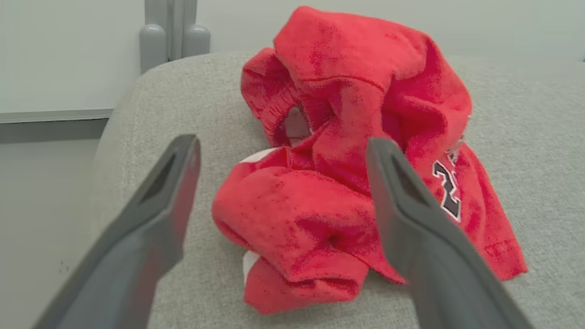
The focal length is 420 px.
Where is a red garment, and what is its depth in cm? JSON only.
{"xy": [353, 68], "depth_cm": 17.2}
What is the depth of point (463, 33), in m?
0.823
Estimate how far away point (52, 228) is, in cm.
60.0
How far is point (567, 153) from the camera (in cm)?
30.4
